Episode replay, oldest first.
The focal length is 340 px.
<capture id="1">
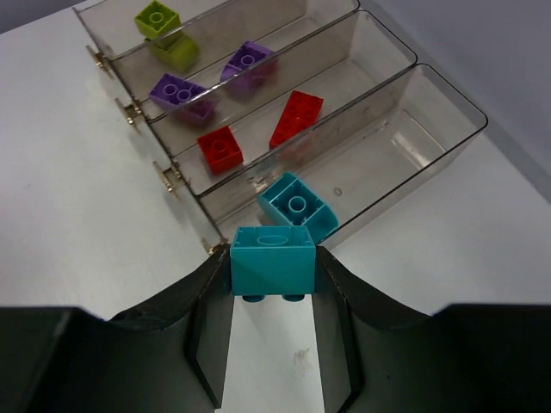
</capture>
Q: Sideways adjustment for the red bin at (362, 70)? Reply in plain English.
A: 3.6 in to the right.
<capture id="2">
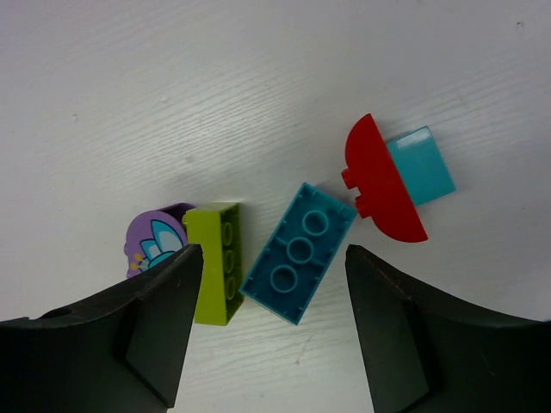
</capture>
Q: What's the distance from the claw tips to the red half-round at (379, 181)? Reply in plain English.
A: Distance is 2.3 in.
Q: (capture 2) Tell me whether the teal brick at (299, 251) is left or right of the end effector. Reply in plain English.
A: Pretty sure it's right.
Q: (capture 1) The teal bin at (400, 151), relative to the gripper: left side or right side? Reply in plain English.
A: right
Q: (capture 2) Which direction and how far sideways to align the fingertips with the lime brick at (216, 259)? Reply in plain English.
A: Approximately 1.2 in to the left.
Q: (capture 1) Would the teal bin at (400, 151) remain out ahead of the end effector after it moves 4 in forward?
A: yes
